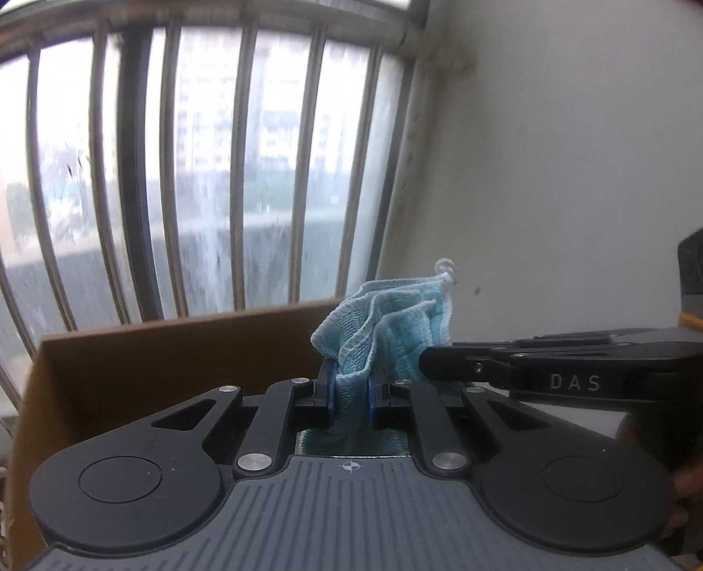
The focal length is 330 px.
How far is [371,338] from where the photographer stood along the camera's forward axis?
12.6 cm

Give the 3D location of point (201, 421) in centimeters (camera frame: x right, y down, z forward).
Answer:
(-3.9, 3.3, 7.2)

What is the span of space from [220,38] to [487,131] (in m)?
0.54

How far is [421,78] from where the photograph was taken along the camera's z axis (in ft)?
1.65

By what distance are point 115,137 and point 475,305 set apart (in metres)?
0.79

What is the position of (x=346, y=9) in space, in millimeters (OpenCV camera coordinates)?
(-18, -425, 361)

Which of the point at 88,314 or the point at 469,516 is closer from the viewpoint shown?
the point at 469,516

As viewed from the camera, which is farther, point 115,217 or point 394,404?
point 115,217

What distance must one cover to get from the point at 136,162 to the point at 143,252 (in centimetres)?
15.9

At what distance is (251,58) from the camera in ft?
1.30

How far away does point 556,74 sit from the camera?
0.43 meters

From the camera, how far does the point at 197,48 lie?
353 millimetres

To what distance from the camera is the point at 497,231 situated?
2.086ft

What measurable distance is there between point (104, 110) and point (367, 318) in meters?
0.54

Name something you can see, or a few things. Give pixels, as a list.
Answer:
- barred window (211, 176)
- brown cardboard box (176, 352)
- light blue cloth (387, 334)

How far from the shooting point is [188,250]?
53.3 centimetres

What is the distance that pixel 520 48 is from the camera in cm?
47.0
